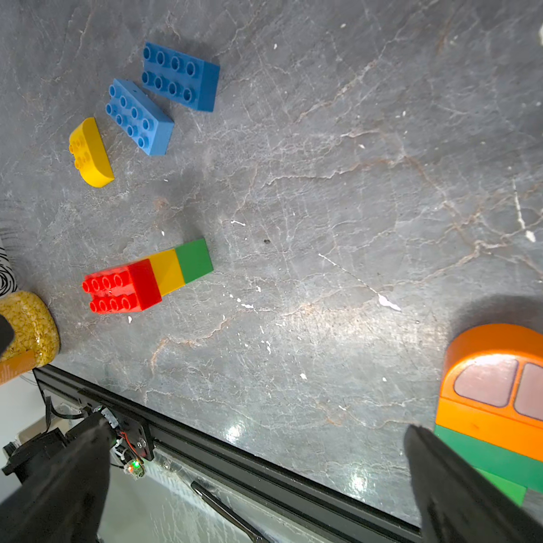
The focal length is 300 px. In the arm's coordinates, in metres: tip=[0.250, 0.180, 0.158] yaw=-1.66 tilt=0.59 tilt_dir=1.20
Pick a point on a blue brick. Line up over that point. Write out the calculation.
Blue brick: at (133, 110)
Going straight down, the gripper lands at: (376, 289)
Offset right in the picture ≈ -0.214 m
Offset up in the picture ≈ 0.121 m
Picture right, in the arm's axes = (cos(yaw), sin(yaw)) = (cos(-1.66), sin(-1.66)) = (-0.089, -0.996)
Picture up, in the arm's axes = (-sin(yaw), cos(yaw)) = (0.996, -0.089)
Move = offset right × picture right + offset up × picture up = -0.214 × (-0.089, -0.996) + 0.121 × (0.996, -0.089) = (0.140, 0.202) m
New position = tip + move = (0.250, 0.180) + (0.140, 0.202) = (0.390, 0.382) m
Distance to move = √(0.140² + 0.202²) = 0.246 m
Lined up before the move (within 0.02 m)? 0.246 ≥ 0.02, so no
